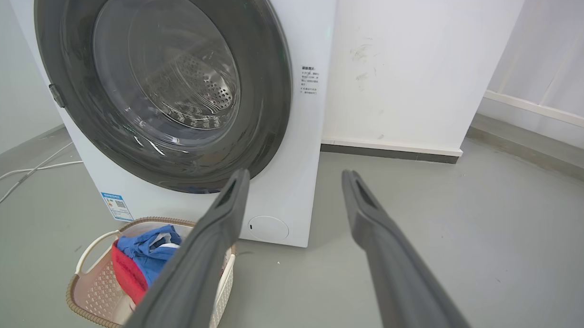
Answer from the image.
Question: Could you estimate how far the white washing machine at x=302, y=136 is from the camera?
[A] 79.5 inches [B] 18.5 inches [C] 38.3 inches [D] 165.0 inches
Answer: [B] 18.5 inches

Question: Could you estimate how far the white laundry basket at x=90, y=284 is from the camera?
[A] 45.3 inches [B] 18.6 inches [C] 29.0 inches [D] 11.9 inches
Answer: [B] 18.6 inches

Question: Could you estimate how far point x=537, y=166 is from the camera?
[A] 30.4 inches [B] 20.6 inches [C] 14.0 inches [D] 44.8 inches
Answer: [D] 44.8 inches

